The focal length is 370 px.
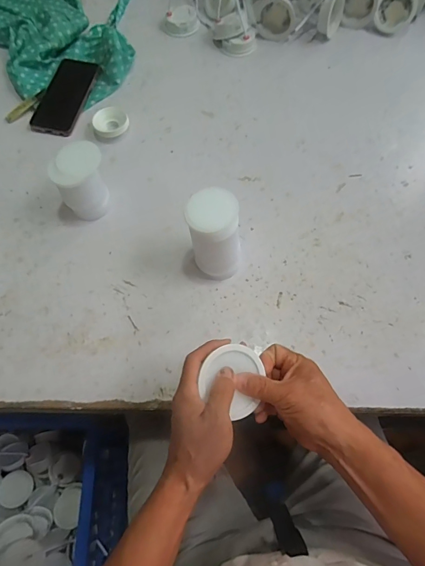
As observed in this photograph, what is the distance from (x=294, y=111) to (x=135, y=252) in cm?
36.8

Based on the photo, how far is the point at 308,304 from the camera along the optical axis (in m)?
0.496

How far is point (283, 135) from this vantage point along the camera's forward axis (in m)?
0.622

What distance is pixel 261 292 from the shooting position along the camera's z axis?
50.5 cm

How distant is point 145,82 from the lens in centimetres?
67.6

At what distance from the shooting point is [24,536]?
0.706 meters

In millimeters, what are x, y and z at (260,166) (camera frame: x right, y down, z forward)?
(77, -185, 595)

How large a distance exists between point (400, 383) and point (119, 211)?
44.7 cm

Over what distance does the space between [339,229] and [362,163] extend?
131mm

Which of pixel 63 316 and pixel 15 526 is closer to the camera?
pixel 63 316

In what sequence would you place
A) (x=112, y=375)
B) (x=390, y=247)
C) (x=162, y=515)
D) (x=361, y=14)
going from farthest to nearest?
(x=361, y=14) > (x=390, y=247) > (x=112, y=375) > (x=162, y=515)

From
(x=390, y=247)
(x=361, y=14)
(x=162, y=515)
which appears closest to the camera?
(x=162, y=515)

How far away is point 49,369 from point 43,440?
1.756 feet

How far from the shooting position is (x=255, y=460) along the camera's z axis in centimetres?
57.3

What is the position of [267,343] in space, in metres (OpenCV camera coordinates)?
(0.069, 0.076, 0.475)

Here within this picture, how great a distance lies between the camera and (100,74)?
2.217 ft

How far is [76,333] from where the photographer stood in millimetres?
495

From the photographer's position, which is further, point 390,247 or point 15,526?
point 15,526

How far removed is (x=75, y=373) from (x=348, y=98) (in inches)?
24.26

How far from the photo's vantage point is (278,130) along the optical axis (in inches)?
24.67

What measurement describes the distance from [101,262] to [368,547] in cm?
48.8

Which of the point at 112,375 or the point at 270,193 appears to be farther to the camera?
the point at 270,193

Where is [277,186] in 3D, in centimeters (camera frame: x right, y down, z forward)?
(10.0, -14.9, 57.7)
